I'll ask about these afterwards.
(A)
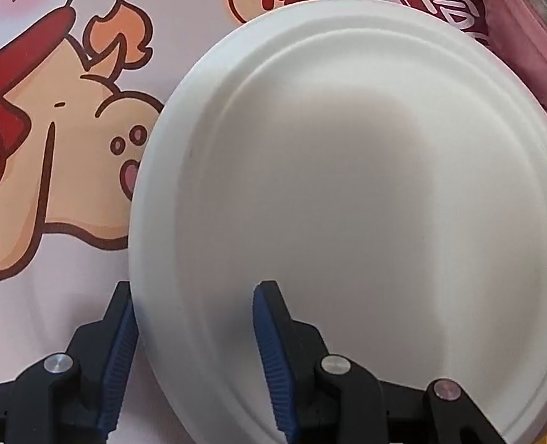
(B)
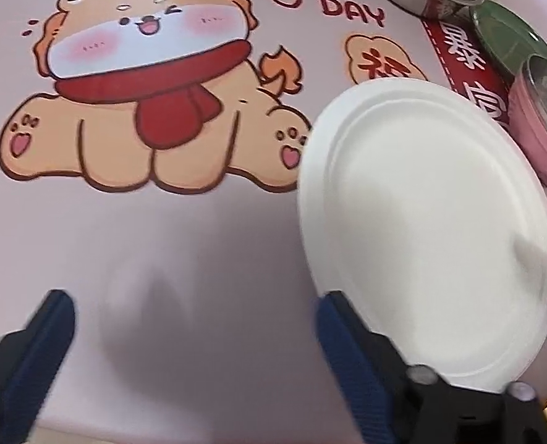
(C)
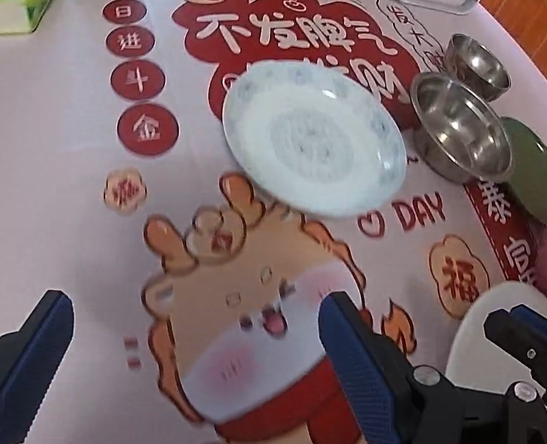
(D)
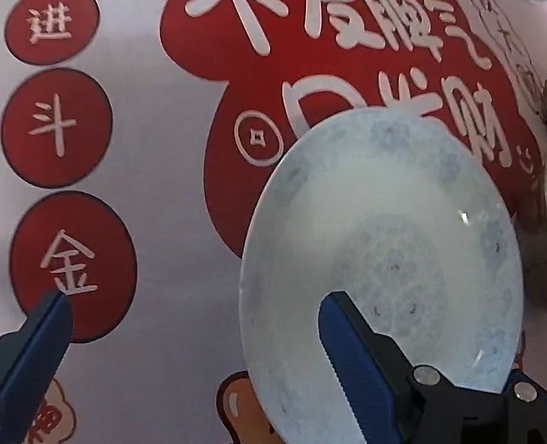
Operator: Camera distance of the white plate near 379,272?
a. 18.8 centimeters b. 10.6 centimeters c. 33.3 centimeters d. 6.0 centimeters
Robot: a
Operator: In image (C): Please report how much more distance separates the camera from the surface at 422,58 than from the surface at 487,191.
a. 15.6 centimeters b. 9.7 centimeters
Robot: b
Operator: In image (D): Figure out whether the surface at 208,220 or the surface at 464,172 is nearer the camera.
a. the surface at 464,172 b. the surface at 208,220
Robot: b
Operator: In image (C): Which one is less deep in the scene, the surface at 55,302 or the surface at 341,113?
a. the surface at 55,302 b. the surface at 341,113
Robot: a
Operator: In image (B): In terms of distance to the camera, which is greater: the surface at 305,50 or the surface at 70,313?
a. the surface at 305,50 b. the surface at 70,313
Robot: a
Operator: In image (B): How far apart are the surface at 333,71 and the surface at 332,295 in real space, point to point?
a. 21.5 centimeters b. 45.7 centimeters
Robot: a
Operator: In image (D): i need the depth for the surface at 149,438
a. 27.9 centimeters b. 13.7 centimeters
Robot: b
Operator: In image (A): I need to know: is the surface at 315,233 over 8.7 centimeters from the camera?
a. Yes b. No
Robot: a
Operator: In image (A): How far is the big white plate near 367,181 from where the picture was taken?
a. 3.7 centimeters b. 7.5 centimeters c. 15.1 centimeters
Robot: c
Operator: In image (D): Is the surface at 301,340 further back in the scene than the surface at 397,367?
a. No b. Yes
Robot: b
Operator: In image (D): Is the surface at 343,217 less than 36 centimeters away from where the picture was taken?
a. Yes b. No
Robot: a
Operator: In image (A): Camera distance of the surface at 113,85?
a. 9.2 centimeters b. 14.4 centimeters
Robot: b
